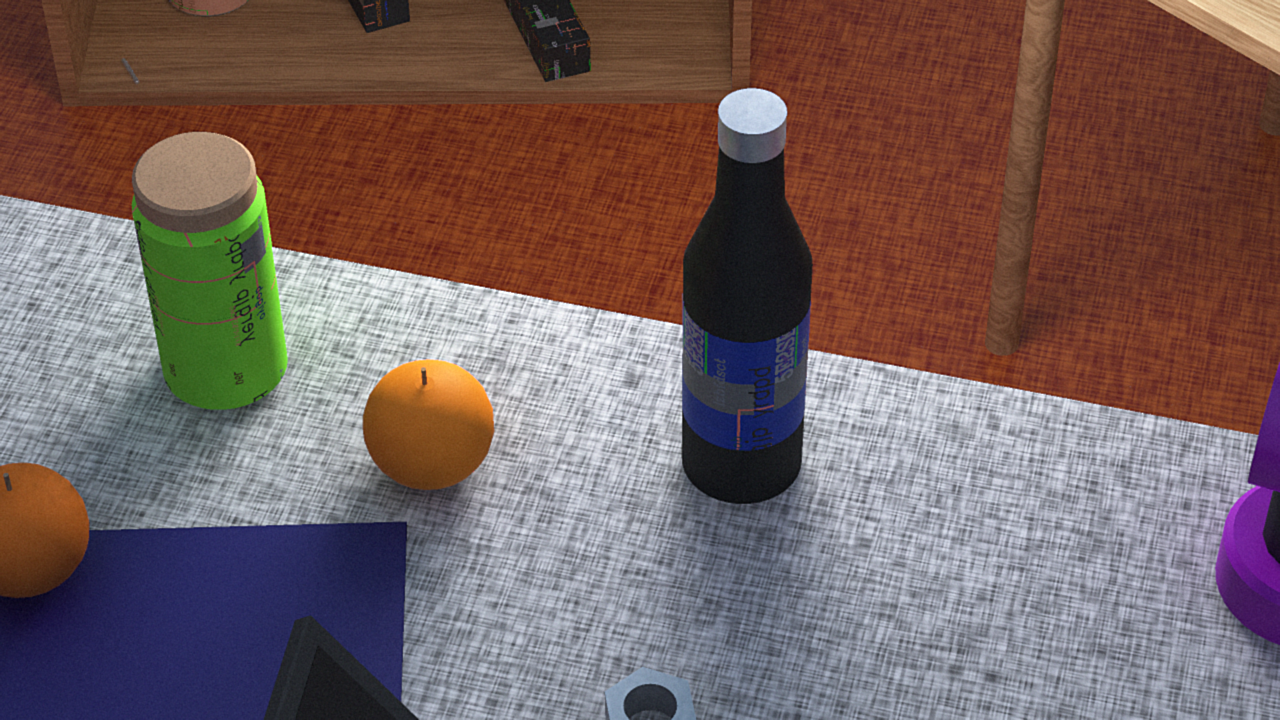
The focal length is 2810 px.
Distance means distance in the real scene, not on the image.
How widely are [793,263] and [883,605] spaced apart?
6.95 inches

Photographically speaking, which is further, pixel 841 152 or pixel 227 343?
pixel 841 152

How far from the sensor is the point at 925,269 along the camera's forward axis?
239.6cm

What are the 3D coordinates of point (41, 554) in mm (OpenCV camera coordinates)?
(-278, 90, 1303)

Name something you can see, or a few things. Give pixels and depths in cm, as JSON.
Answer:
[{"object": "jar", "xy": [209, 270], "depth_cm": 134.6}]

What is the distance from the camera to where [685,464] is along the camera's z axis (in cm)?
138.9

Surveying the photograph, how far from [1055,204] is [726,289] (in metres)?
1.220

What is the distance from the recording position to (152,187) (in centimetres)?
133.2

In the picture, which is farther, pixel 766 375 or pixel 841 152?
pixel 841 152

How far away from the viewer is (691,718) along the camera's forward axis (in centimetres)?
126.7

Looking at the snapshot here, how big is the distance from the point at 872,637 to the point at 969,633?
4.6cm

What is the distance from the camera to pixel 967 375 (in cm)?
231.1

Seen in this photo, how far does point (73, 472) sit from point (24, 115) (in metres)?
1.205

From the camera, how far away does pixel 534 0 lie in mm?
2556

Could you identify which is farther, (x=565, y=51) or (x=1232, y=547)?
(x=565, y=51)

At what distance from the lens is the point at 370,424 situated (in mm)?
1360

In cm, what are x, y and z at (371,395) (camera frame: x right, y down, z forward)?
(-13.1, 1.7, 136.8)

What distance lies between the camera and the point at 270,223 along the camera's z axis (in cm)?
243.9
